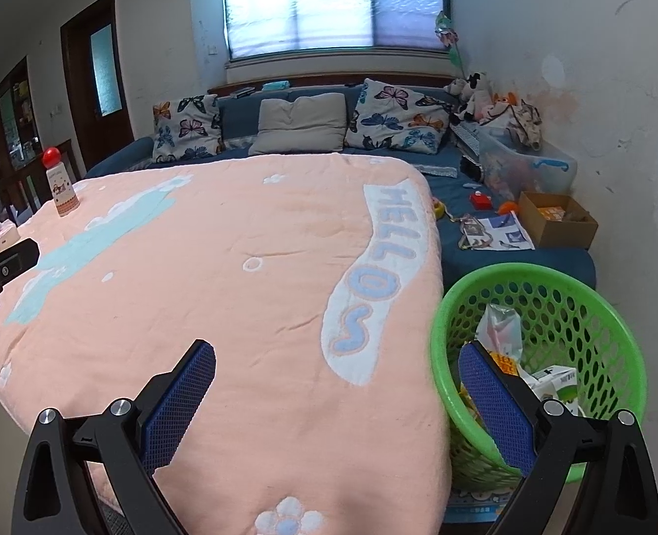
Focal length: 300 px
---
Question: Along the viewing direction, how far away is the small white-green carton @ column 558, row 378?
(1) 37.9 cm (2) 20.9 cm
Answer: 2

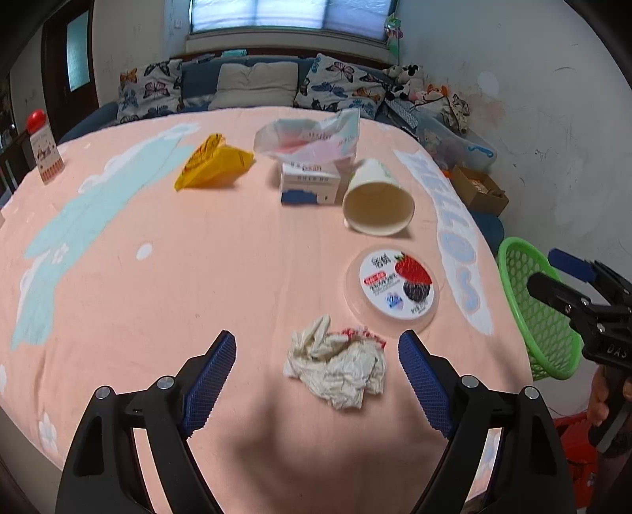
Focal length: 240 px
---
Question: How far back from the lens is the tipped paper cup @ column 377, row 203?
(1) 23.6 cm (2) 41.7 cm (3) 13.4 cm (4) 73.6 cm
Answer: 1

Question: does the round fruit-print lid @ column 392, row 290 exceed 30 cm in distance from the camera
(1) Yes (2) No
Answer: 2

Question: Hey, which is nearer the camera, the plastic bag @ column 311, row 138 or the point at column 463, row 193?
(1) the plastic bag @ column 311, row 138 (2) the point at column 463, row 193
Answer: 1

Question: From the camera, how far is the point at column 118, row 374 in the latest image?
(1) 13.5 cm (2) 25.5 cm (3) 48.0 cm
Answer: 1

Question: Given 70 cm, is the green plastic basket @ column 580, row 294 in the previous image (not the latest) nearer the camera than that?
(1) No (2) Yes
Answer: 2

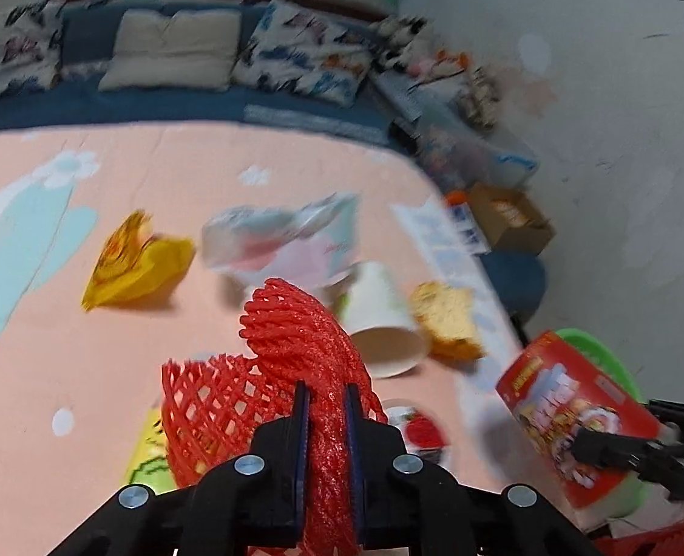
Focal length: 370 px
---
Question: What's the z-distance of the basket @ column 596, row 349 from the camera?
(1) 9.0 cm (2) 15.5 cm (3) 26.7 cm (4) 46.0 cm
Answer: 4

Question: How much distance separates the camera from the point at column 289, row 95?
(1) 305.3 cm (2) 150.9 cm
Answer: 2

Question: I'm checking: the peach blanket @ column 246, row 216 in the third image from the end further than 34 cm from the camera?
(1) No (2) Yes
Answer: 2

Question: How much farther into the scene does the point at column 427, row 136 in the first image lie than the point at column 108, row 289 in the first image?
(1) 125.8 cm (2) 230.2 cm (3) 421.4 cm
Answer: 1

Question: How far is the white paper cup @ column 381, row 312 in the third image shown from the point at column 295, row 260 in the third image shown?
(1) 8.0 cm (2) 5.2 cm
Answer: 1

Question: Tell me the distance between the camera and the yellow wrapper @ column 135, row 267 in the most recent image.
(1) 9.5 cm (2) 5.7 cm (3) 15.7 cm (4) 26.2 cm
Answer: 4

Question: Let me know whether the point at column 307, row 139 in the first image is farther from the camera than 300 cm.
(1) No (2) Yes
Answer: 1

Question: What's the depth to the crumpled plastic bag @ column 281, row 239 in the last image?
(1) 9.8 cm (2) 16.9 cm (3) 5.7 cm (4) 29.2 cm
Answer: 4

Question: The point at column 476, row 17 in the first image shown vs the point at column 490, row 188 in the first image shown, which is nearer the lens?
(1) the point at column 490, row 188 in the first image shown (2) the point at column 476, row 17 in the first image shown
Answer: 1

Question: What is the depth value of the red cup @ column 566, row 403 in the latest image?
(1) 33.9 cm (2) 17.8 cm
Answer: 2

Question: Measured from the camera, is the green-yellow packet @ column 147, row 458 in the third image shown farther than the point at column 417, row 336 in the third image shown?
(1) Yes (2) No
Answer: 2

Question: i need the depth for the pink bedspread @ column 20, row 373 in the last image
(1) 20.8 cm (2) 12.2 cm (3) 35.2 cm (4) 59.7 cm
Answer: 1

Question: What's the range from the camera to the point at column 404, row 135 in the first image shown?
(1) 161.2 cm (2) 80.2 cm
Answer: 1

